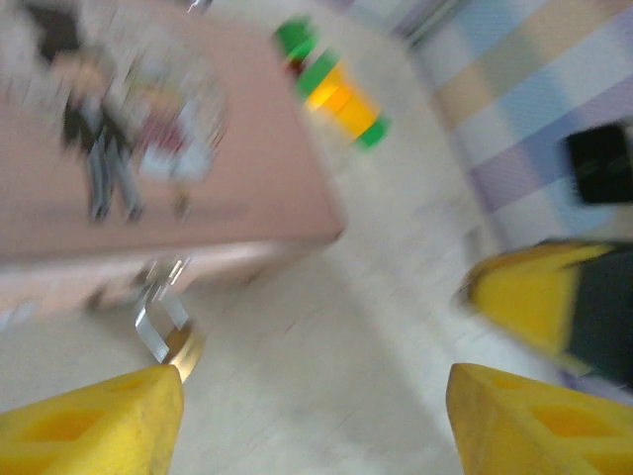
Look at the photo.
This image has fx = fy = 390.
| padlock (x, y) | (x=178, y=341) |
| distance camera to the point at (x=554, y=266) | 16 cm |
